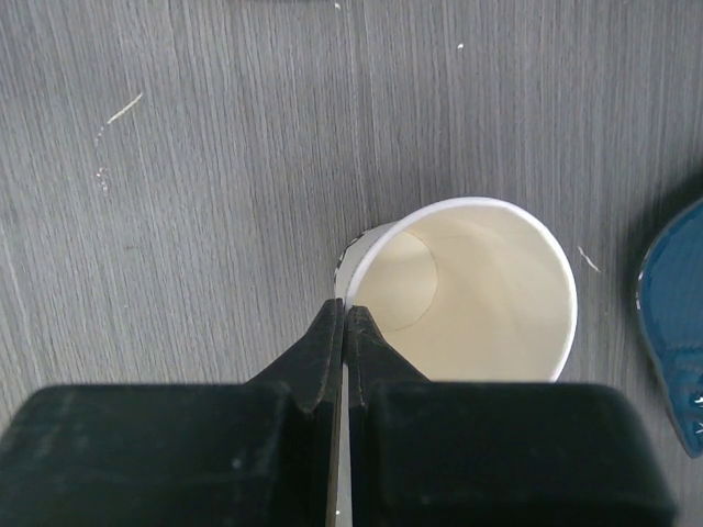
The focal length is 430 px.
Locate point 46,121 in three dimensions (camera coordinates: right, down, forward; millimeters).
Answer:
(-158, -73, 219)

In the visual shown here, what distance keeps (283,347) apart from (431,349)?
9.3 centimetres

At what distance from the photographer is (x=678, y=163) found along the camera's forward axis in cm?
28.1

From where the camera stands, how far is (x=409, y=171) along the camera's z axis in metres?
0.254

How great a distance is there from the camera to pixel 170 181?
234mm

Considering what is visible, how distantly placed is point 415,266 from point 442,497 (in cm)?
22.1

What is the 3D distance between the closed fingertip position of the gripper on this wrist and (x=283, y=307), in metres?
0.115

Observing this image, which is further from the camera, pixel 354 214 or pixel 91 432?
pixel 354 214

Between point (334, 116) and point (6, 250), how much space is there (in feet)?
0.628

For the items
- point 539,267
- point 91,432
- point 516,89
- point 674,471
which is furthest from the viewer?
point 674,471

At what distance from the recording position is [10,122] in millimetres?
217

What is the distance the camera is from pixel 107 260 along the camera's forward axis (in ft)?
0.777

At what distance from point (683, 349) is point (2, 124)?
43.0 cm

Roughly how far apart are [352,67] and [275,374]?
0.203 metres

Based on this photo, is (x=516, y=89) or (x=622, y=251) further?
(x=622, y=251)

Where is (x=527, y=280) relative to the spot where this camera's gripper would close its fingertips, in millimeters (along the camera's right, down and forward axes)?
(72, -11, 20)

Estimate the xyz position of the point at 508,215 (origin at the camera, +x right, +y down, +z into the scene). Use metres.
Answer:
(0.053, -0.016, 0.148)

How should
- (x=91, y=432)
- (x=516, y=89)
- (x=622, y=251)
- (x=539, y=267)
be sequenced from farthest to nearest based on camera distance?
(x=622, y=251) → (x=516, y=89) → (x=539, y=267) → (x=91, y=432)

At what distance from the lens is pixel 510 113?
0.843 feet

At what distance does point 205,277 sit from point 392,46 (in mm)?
168

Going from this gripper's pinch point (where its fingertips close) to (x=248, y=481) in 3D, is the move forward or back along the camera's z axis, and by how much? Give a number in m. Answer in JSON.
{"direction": "back", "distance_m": 0.117}

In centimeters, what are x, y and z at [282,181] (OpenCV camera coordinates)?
(-4.0, -4.6, 24.4)

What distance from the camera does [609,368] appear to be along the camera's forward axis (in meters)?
0.303

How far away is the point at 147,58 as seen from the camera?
0.221 metres

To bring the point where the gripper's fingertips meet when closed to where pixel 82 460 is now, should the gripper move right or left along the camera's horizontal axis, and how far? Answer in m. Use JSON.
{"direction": "left", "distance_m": 0.016}

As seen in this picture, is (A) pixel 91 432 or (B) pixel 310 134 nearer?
(A) pixel 91 432

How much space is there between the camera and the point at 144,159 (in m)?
0.230
